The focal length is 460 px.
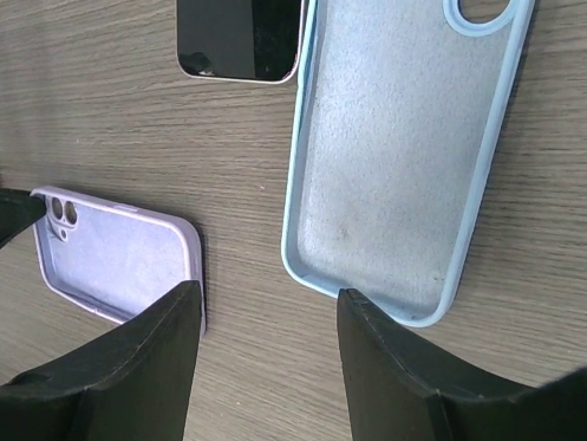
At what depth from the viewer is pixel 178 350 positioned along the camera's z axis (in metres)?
0.114

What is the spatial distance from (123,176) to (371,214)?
15.9 cm

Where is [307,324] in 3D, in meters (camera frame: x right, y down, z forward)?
(0.007, 0.050, 0.220)

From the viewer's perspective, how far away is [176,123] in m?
0.241

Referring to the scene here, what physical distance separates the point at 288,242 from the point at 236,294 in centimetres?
5.4

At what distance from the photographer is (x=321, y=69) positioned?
0.607ft

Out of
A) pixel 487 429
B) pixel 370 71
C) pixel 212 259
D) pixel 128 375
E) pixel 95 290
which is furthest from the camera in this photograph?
pixel 95 290

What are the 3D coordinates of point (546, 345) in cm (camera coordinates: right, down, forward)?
(9.0, 4.5, 16.5)

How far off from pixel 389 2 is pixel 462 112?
1.86 inches

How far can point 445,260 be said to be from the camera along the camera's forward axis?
0.571 feet

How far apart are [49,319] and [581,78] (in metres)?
0.375

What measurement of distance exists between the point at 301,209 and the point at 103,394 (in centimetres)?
14.5

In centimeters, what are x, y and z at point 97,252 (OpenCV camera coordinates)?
(-12.8, 2.1, 29.5)

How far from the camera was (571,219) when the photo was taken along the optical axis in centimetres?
15.4

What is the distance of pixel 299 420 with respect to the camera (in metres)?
0.235

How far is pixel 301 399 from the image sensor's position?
23.1cm

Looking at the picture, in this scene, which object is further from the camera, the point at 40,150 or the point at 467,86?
the point at 40,150

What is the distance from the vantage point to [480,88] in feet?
0.516

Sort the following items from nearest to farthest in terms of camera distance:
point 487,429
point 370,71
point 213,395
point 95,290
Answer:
point 487,429, point 370,71, point 213,395, point 95,290

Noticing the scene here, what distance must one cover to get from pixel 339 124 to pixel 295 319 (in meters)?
0.095

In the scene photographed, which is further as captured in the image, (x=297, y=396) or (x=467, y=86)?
(x=297, y=396)

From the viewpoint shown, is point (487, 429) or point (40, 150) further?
point (40, 150)

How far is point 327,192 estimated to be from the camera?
7.69 inches
